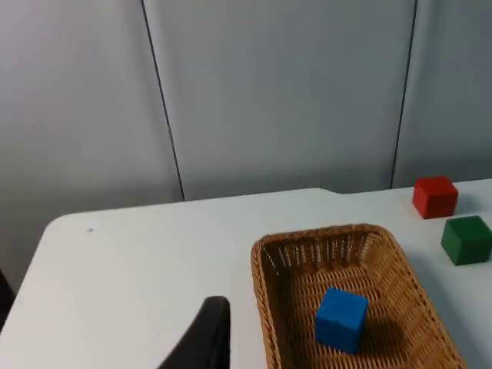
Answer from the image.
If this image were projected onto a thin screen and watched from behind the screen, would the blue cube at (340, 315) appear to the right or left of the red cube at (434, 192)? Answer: right
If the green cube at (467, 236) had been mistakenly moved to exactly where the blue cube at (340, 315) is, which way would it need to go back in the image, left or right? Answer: right
